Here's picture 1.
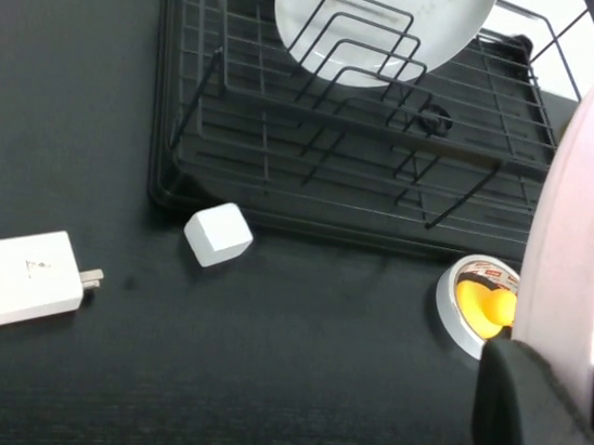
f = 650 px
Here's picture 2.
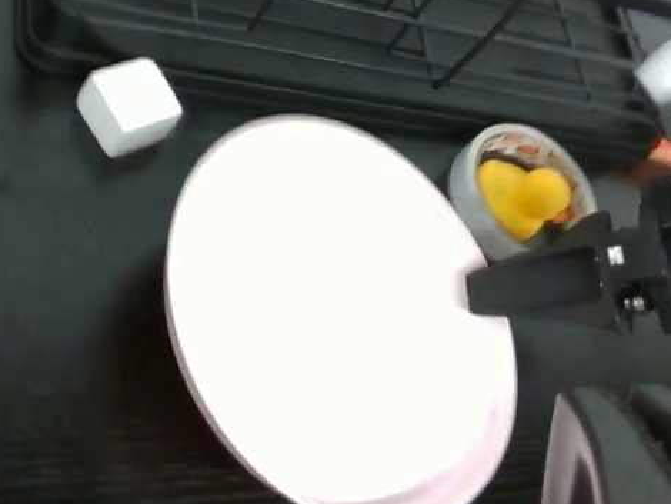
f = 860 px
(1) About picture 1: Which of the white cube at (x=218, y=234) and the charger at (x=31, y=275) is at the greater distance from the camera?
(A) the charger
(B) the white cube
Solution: (B) the white cube
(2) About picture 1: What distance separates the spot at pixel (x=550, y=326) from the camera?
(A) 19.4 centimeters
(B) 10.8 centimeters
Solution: (B) 10.8 centimeters
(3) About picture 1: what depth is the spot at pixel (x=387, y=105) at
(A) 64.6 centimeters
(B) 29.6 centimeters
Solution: (A) 64.6 centimeters
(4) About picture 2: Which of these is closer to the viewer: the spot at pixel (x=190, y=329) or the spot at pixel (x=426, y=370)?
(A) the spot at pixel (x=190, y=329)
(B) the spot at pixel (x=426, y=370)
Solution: (A) the spot at pixel (x=190, y=329)
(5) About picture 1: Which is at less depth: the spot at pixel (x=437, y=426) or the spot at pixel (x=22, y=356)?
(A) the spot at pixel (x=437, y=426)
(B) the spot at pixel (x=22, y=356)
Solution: (B) the spot at pixel (x=22, y=356)
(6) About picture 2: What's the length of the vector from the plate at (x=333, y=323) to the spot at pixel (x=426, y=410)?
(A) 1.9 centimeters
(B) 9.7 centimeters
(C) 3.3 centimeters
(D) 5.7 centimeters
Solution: (D) 5.7 centimeters
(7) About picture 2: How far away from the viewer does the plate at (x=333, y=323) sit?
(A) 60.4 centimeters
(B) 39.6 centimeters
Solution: (B) 39.6 centimeters
